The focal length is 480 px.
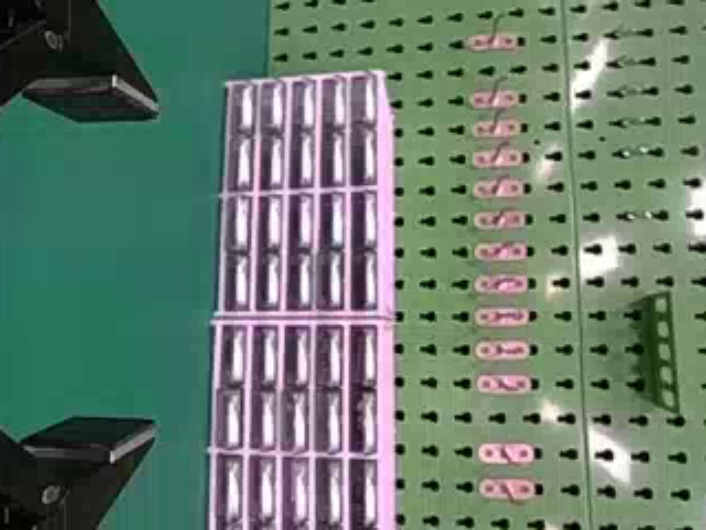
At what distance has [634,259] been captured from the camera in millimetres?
693

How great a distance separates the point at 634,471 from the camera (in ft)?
2.139

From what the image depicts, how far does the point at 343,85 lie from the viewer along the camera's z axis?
646 mm

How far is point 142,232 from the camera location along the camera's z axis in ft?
1.610

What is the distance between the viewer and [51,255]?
377 millimetres

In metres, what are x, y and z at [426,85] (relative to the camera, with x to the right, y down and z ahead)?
(0.124, -0.299, 0.789)

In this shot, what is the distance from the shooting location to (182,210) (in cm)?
56.7

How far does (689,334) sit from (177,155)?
0.735m

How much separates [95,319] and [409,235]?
0.469 meters

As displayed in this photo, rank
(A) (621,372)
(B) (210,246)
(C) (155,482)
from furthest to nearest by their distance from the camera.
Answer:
(A) (621,372), (B) (210,246), (C) (155,482)

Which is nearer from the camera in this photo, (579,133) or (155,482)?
(155,482)

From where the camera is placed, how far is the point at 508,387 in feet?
2.291

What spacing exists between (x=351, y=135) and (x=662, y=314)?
49.1 cm

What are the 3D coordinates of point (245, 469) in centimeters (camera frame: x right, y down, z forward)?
(-13.1, 25.2, 59.0)

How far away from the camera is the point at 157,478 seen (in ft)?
1.667

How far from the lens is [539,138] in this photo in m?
0.744

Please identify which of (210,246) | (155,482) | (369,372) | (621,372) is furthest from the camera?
(621,372)

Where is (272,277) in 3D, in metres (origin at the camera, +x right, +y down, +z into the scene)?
(-0.104, 0.016, 0.628)

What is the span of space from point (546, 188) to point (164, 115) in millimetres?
547

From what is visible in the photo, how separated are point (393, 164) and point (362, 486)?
0.481 m

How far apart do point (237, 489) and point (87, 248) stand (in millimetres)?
353

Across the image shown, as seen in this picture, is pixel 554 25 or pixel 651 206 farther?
pixel 554 25

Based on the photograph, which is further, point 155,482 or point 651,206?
point 651,206
